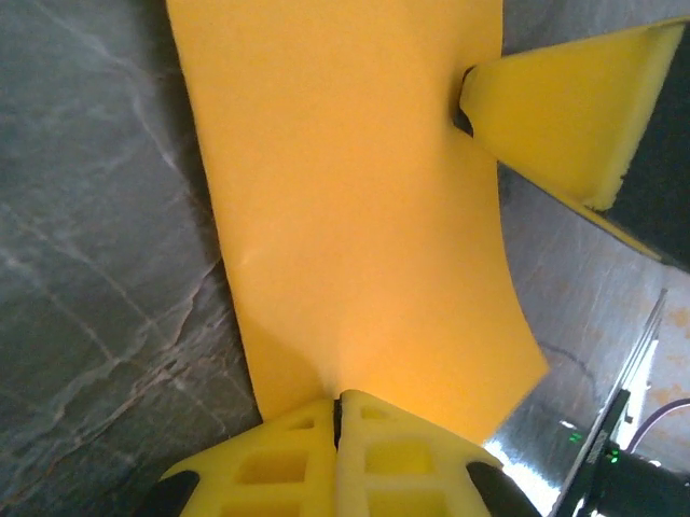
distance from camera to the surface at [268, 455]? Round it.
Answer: Approximately 0.07 m
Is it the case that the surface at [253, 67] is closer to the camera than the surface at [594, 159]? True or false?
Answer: True
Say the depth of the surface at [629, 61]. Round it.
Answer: Approximately 0.08 m
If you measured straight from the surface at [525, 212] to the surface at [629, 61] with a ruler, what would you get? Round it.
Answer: Approximately 0.08 m
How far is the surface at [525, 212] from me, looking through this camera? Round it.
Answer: Approximately 0.15 m
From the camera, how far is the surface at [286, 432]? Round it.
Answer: Approximately 0.07 m
